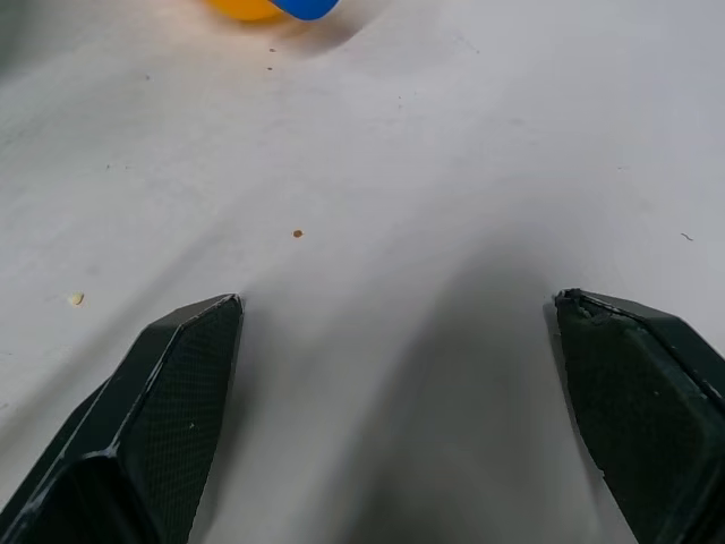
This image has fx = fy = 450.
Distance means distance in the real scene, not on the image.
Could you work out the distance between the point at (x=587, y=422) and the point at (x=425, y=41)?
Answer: About 5.4 in
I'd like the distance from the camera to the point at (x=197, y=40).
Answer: About 6.2 in
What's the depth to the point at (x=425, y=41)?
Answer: About 6.3 in
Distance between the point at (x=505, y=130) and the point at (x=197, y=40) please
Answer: About 4.4 in
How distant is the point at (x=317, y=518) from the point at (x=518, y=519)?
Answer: About 1.4 in
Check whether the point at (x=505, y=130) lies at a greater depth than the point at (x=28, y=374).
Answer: Yep
